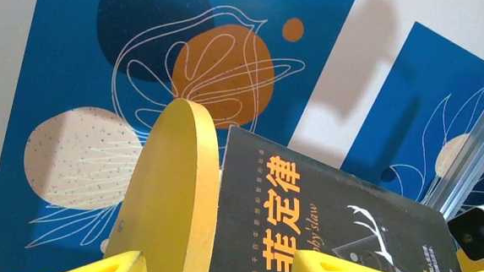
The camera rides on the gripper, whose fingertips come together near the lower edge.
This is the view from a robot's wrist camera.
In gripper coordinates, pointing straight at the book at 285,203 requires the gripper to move down.
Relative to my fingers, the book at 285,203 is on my right.
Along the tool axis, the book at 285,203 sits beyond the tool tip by 12 cm.
